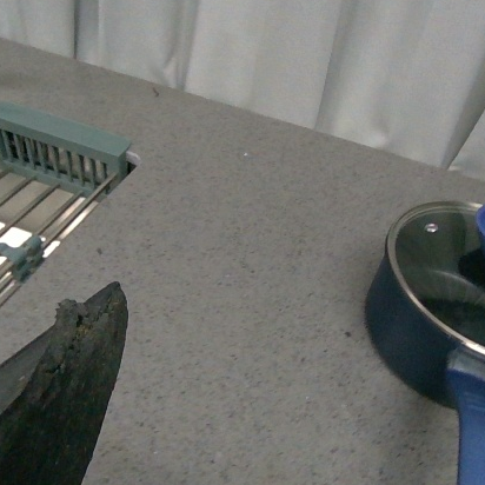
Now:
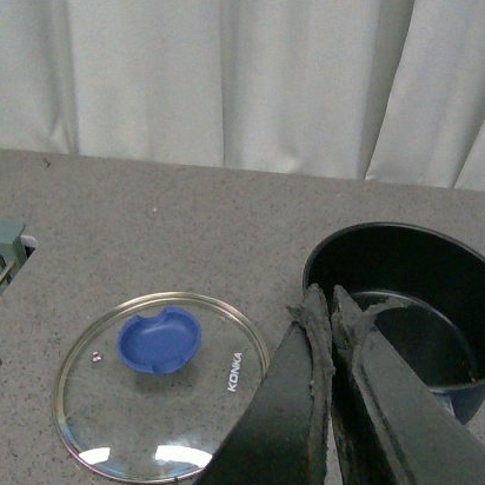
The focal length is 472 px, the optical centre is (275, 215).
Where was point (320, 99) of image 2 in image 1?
[424, 82]
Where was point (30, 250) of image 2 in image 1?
[131, 166]
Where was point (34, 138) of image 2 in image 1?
[149, 68]
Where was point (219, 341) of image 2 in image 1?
[287, 282]
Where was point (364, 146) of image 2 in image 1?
[455, 136]
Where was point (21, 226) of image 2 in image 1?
[128, 143]
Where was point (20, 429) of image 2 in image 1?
hidden
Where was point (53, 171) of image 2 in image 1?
[160, 101]
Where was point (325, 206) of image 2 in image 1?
[405, 186]
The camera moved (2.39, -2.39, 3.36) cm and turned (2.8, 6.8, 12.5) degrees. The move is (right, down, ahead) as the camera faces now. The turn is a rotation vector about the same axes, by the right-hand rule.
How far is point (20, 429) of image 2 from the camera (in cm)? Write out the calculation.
In image 1: hidden, so can't triangulate
Depth by eye: about 33.7 cm
